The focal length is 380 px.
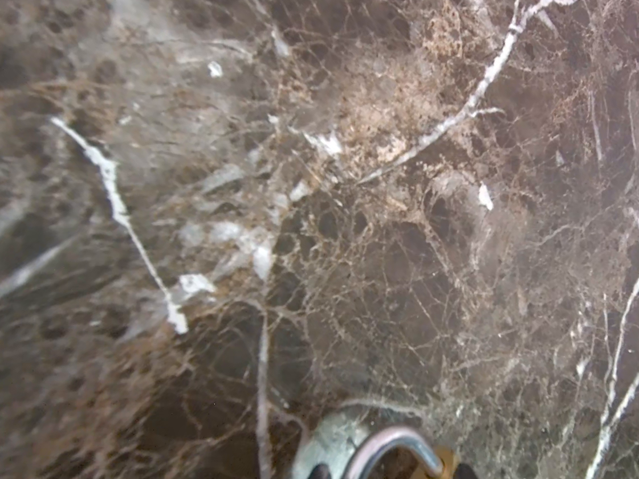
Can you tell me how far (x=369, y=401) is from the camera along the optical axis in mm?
125

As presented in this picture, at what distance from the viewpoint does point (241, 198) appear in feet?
0.392

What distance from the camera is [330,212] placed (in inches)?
5.13

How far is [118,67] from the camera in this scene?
113mm

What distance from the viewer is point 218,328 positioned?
11.1cm

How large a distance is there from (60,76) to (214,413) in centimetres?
8.6

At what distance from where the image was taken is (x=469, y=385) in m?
0.143

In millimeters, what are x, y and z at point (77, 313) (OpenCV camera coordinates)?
(-54, 17, 100)

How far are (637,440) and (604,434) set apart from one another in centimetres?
3.9

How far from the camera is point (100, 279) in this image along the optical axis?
0.103 metres

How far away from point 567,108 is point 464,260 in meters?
0.125

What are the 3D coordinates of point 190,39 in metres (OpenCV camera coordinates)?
(-0.035, -0.053, 0.122)

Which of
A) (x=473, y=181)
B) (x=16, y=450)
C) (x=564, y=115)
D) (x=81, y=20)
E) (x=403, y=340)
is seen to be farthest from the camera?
(x=564, y=115)

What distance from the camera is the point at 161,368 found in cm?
10.4

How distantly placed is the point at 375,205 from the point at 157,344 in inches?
3.07

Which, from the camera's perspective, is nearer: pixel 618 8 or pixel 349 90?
pixel 349 90

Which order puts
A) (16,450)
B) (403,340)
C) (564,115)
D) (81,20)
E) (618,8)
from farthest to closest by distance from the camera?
(618,8)
(564,115)
(403,340)
(81,20)
(16,450)

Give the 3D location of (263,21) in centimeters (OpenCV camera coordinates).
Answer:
(-1.6, -6.5, 13.2)

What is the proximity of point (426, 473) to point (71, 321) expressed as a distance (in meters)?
0.105

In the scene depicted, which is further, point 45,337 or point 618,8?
point 618,8

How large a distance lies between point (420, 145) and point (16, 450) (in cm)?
14.3

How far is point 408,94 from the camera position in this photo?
0.153 m

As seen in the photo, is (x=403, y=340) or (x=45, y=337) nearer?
(x=45, y=337)
